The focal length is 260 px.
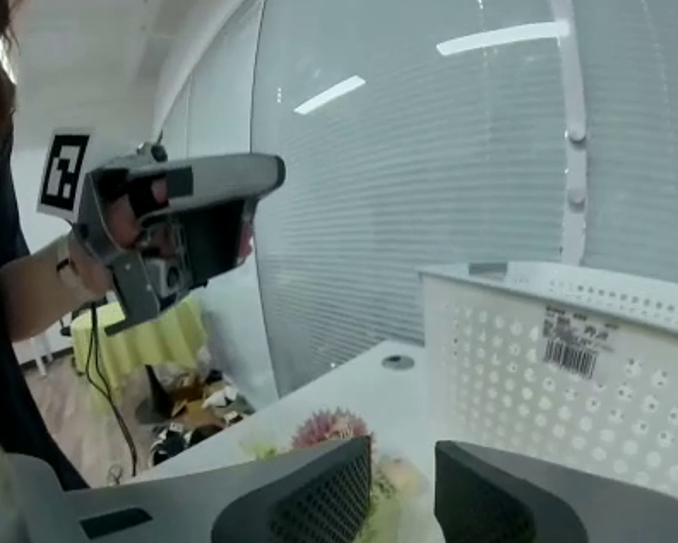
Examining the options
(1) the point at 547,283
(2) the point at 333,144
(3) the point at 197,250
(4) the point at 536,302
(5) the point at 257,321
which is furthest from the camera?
(5) the point at 257,321

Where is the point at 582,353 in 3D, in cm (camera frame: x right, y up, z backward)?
(15.5, -5.0, -11.3)

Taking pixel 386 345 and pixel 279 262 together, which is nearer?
pixel 386 345

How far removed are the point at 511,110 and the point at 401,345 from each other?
54.2cm

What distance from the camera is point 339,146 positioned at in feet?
2.280

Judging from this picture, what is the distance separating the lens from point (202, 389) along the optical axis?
1529 millimetres

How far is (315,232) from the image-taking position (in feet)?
2.644

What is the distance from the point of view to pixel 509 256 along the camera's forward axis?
16.57 inches

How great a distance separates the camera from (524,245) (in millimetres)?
398

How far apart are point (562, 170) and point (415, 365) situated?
459 mm

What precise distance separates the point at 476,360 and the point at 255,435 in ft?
1.028

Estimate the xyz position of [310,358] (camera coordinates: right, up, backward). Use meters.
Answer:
(-0.111, -0.316, -0.928)

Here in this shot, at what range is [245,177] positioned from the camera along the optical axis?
0.171 meters

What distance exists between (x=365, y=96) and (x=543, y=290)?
616mm

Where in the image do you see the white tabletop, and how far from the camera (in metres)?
(387, 381), 0.432 metres

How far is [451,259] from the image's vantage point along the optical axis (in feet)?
1.672

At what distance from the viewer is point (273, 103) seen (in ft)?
2.953

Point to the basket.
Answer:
[658,384]

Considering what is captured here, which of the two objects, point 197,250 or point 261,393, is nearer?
point 197,250
